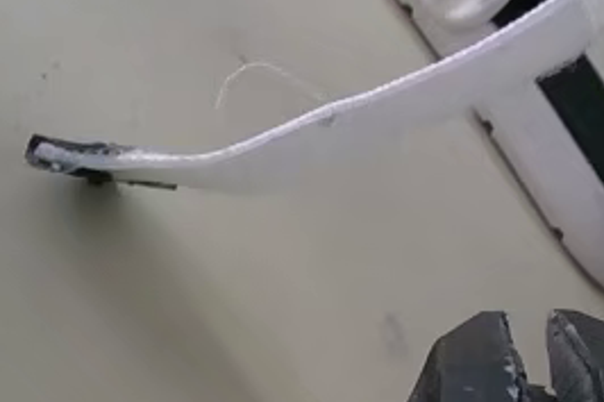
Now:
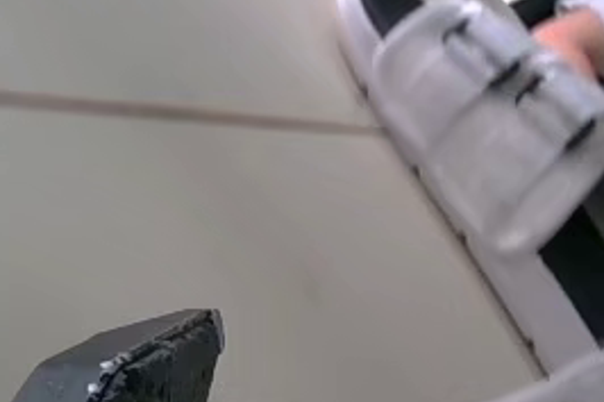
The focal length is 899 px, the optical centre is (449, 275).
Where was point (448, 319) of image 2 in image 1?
hidden
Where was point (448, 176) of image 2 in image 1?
out of view
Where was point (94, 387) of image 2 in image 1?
on the gripper
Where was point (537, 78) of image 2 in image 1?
out of view
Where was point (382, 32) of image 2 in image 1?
out of view
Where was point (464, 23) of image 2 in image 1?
out of view
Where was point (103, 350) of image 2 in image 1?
on the gripper
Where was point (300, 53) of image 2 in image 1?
out of view
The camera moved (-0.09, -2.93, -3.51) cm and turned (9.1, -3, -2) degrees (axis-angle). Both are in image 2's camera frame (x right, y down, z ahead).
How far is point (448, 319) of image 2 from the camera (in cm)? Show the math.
In image 1: hidden, so can't triangulate
Depth: about 33.1 cm
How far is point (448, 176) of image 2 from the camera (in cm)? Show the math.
In image 1: out of view, so can't triangulate
Depth: about 38.0 cm
